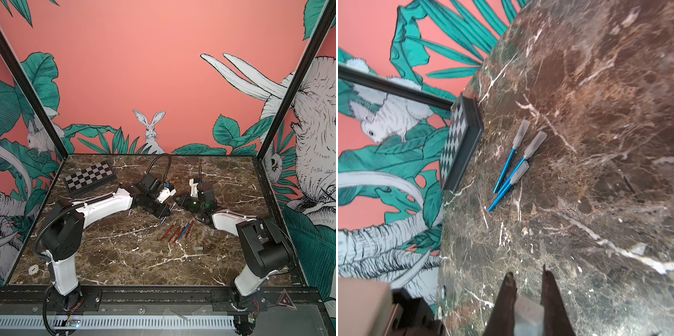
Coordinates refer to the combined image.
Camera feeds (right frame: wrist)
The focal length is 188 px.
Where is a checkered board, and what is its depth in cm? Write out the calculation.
Location: (450, 145)
Edges: (452, 191), (471, 98)
Apparent size = √((471 − 452)² + (191 − 98)²) = 95 px
Physical size ≈ 25.4 cm
Depth = focal length × physical size ÷ apparent size = 188 × 25.4 ÷ 95 = 50.3 cm
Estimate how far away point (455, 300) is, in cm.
48.4
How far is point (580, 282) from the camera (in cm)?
19.3
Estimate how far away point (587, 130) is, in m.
0.20
